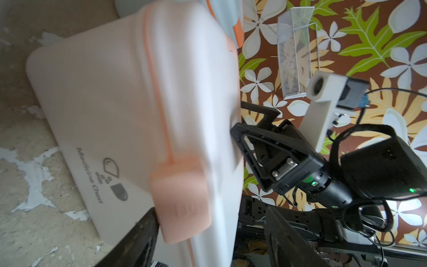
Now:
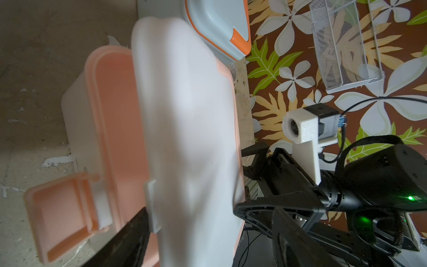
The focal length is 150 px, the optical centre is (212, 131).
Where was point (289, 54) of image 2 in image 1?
[254, 59]
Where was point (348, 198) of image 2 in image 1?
moved
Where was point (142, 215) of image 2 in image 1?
on the gripper
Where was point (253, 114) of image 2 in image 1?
hidden
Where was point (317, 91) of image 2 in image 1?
[275, 96]
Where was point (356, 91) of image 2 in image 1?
[303, 100]
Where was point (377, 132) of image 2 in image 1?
hidden
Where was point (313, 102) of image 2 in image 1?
[272, 105]
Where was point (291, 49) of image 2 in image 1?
[256, 54]
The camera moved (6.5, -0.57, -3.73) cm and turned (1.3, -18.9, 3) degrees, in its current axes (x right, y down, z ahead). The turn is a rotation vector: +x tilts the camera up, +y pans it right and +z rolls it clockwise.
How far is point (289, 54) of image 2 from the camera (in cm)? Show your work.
Match in image 1: (254, 59)
Lens distortion: small, but non-square pixels can throw off triangulation
Depth ≈ 62.4 cm
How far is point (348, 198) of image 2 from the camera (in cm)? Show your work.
Match in image 1: it moved, so can't triangulate
Depth ≈ 19.8 cm
